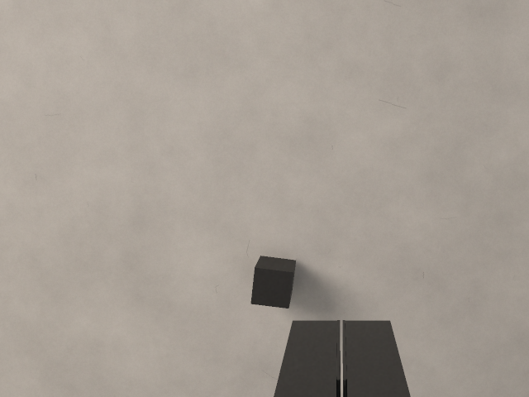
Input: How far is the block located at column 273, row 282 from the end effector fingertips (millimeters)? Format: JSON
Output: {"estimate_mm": 191}
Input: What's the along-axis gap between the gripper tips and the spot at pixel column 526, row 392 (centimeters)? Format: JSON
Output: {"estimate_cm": 21.5}
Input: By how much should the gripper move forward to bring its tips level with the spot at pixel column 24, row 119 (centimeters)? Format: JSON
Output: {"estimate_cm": 19.9}
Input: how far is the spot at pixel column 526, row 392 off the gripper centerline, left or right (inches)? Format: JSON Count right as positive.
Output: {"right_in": 6.0}
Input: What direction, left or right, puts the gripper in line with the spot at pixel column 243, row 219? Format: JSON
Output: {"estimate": "left"}
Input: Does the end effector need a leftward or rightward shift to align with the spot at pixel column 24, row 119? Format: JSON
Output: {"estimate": "left"}
